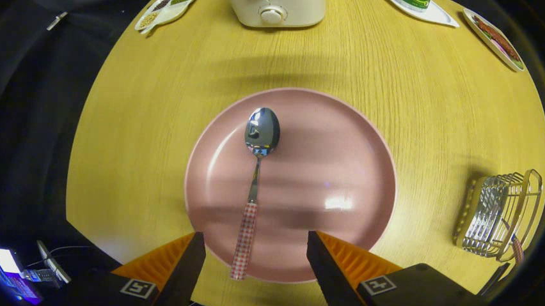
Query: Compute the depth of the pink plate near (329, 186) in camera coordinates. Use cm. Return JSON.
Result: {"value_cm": 19.3}
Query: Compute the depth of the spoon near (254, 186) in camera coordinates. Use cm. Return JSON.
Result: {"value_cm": 20.4}
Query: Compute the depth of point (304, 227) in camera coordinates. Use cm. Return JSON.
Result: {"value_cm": 19.0}
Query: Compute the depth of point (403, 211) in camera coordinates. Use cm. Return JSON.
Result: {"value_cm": 17.7}
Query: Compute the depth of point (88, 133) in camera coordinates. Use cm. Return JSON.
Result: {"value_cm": 30.2}
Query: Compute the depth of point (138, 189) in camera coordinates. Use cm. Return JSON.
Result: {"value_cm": 24.5}
